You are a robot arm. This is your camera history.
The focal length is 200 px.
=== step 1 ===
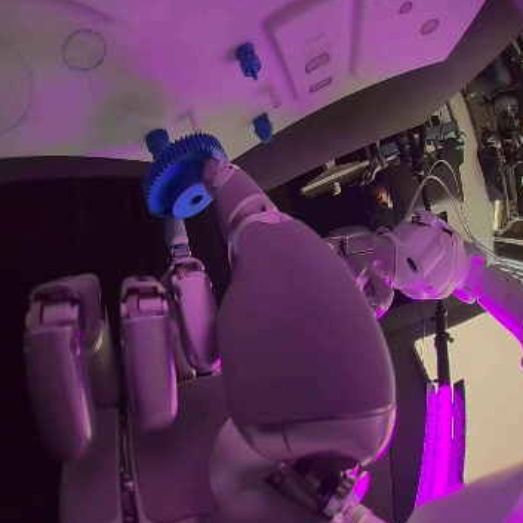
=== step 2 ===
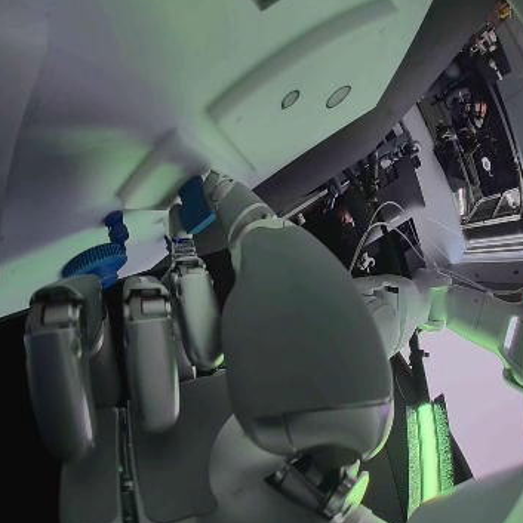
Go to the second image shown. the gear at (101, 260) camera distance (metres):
0.124
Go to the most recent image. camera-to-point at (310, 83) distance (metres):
0.096
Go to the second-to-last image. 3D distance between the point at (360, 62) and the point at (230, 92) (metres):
0.132
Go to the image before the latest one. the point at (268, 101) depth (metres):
0.187
